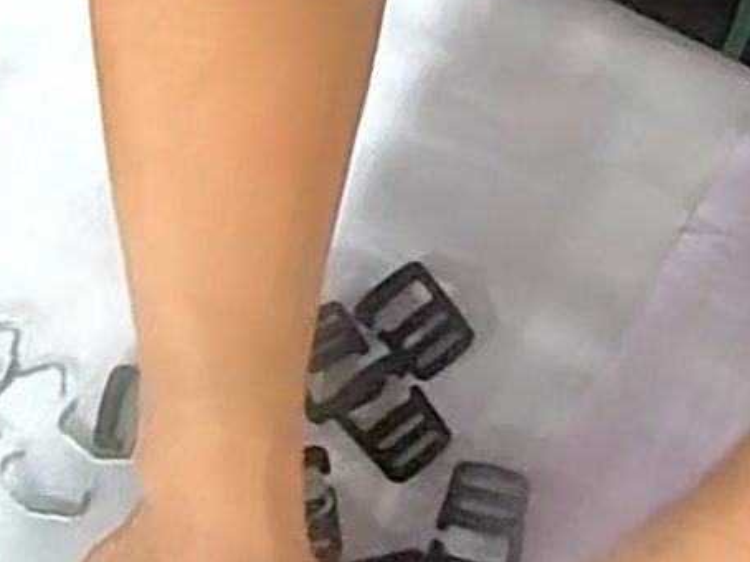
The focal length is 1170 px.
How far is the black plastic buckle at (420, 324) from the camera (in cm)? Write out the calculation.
Edges: (379, 281), (448, 367)
Physical size ≈ 4.3 cm
Apparent size = sqrt((448 - 379)^2 + (367 - 281)^2) = 110 px
Distance from the camera = focal length * physical size / apparent size = 1170 * 4.3 / 110 = 45.7 cm
